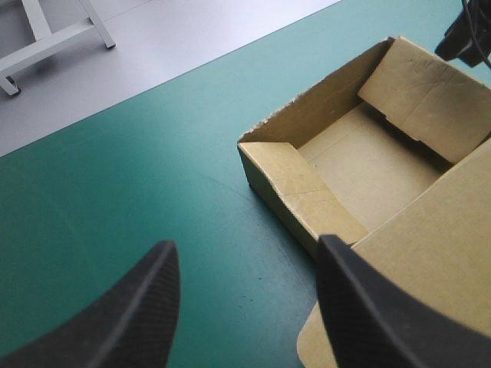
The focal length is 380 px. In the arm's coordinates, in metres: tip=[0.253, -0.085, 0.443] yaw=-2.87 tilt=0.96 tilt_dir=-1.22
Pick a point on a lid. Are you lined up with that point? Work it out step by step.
Lid: at (430, 245)
Spot straight below the gripper: below the picture
Offset right in the picture ≈ 0.155 m
Offset up in the picture ≈ 0.100 m
Picture right, in the arm's axes = (cos(yaw), sin(yaw)) = (cos(-2.87), sin(-2.87)) = (-0.963, -0.268)
Picture up, in the arm's axes = (-sin(yaw), cos(yaw)) = (0.268, -0.963)
Move = offset right * picture right + offset up * picture up = 0.155 * (-0.963, -0.268) + 0.100 * (0.268, -0.963) = (-0.122, -0.138) m
New position = tip + move = (0.253, -0.085) + (-0.122, -0.138) = (0.131, -0.223) m
Distance to move = sqrt((-0.122)^2 + (-0.138)^2) = 0.184 m
Lined up (within 0.02 m)? 0.184 >= 0.02, so no
